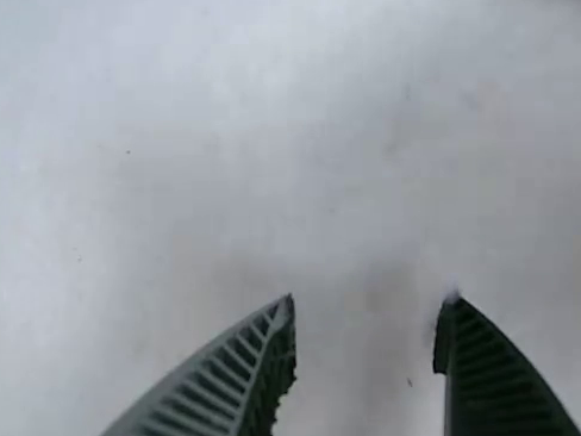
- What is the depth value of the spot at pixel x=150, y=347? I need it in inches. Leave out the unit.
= 6.5
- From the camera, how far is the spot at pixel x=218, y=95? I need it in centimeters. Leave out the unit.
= 17.6
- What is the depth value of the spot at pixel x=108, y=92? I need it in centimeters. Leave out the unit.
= 19.3
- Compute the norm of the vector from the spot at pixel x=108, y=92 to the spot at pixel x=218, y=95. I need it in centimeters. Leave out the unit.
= 4.4
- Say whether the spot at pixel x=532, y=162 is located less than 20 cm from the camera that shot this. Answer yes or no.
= Yes
